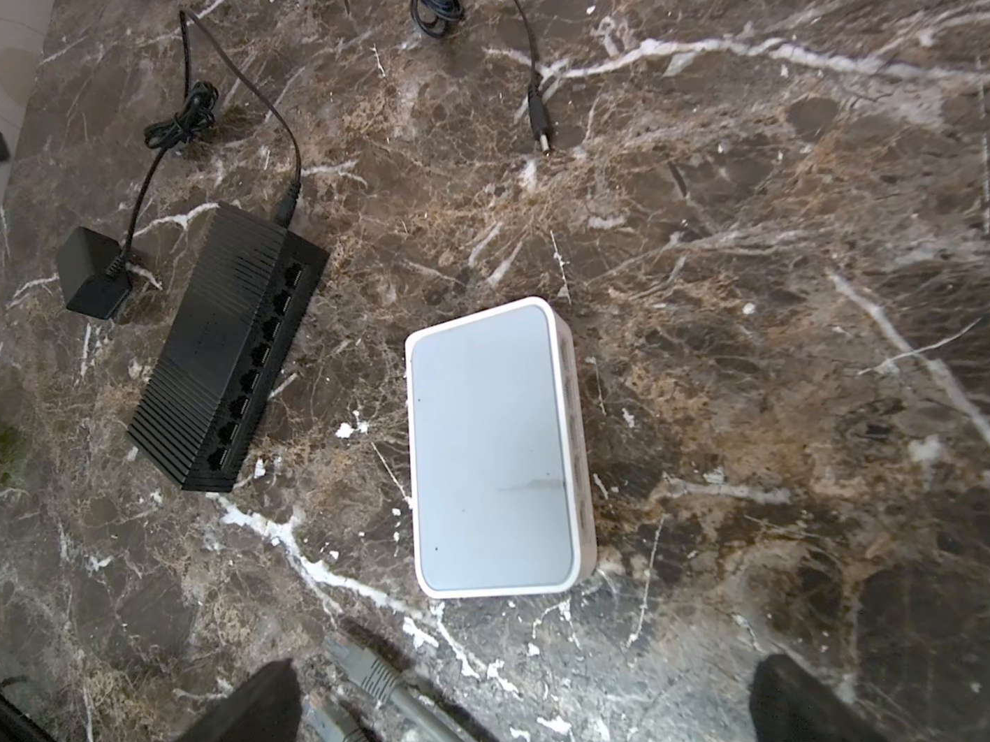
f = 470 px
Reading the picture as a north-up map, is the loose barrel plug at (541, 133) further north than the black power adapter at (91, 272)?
Yes.
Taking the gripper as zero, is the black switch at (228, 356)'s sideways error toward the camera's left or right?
Left.
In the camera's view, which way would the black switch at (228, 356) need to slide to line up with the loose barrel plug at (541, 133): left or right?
Right.
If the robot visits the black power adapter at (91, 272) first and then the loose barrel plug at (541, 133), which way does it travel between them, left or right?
Right.
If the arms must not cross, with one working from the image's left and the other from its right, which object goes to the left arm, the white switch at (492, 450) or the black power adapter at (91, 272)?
The black power adapter.
